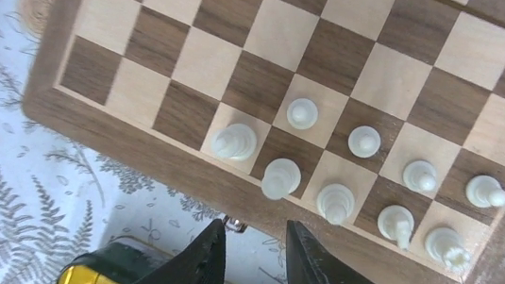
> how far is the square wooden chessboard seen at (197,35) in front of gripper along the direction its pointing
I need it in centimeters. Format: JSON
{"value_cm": 11.7}
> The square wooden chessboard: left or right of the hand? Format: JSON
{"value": "left"}
